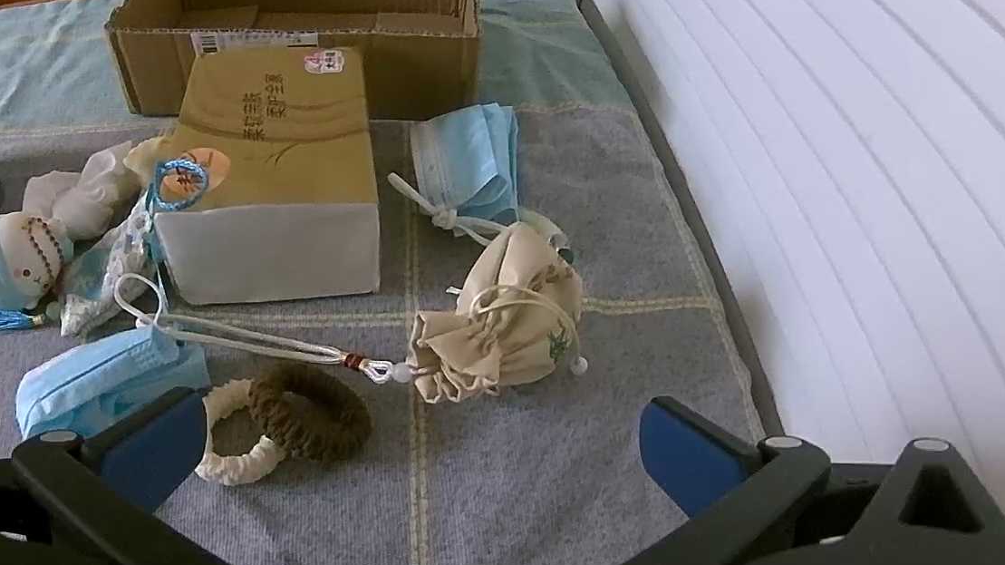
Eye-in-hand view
Query: Shifting the brown scrunchie seen at [314, 415] which way, left or right in the camera view, would widen the horizontal gap between it and the blue face mask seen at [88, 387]?
Result: Right.
Query: From the camera's view, does putting your hand on the right side of the blue face mask and pushing move the blue face mask toward the brown scrunchie seen at [314, 415]?
Result: No.
